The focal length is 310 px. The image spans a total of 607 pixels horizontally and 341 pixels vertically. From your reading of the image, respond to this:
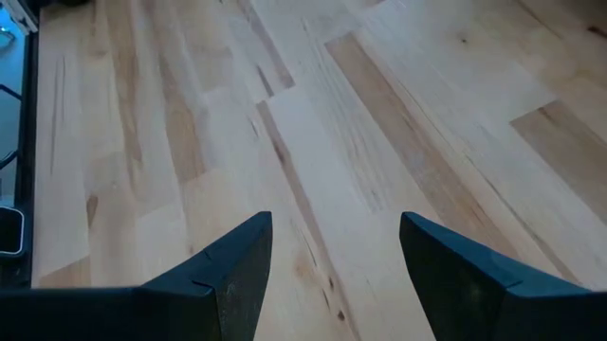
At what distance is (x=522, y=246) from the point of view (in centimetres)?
20.0

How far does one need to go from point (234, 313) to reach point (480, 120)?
24.3cm

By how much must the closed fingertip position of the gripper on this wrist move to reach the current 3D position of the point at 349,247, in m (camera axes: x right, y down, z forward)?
(0.018, 0.036, 0.111)

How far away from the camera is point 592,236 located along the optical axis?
195mm

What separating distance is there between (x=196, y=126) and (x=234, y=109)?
4.0cm

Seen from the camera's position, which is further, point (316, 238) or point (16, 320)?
point (316, 238)

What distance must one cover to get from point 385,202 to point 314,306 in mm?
89

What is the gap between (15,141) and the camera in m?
0.329

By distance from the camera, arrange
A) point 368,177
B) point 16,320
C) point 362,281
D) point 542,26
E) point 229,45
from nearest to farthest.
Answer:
point 16,320, point 362,281, point 368,177, point 542,26, point 229,45

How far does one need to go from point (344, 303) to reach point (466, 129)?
0.162 meters

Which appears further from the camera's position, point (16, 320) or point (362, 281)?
point (362, 281)

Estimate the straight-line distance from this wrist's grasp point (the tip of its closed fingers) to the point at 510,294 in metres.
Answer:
0.060

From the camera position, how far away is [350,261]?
0.216 m

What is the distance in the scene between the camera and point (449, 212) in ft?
0.714

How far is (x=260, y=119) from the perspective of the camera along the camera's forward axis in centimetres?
28.3

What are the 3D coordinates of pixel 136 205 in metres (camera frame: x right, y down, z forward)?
(-0.152, 0.029, 0.268)

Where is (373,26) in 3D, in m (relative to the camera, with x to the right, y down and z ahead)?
(0.064, -0.147, 0.308)

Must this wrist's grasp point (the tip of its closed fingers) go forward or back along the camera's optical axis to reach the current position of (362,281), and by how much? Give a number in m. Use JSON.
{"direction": "forward", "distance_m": 0.100}

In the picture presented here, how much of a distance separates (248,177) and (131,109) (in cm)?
16.4

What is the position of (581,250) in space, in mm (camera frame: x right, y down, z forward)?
(172, 50, 193)

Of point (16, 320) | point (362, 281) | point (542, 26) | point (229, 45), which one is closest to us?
point (16, 320)

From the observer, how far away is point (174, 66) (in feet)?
1.102

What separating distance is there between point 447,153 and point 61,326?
0.800 ft

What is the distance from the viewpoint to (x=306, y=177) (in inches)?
9.84

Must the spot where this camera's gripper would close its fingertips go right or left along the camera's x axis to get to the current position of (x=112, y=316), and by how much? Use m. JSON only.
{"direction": "left", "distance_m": 0.033}

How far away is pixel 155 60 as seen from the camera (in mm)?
347
